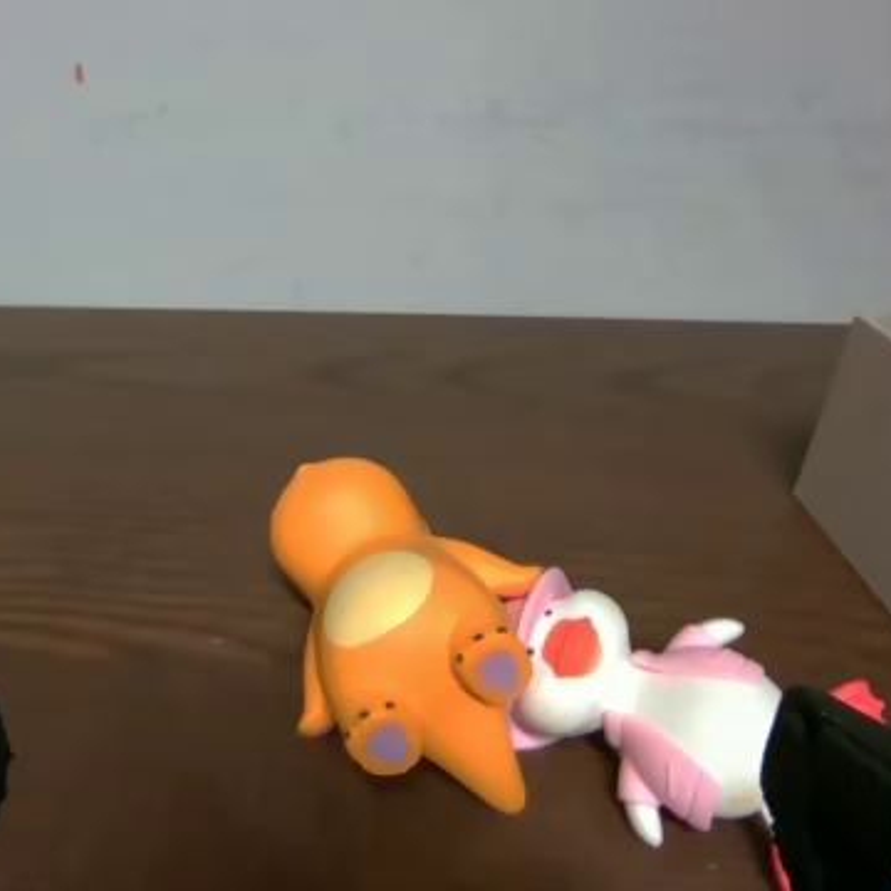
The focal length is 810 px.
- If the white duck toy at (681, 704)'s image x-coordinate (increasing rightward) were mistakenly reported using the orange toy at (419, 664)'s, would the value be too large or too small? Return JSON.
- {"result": "too small"}
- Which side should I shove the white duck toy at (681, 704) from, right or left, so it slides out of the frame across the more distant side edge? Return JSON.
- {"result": "right"}
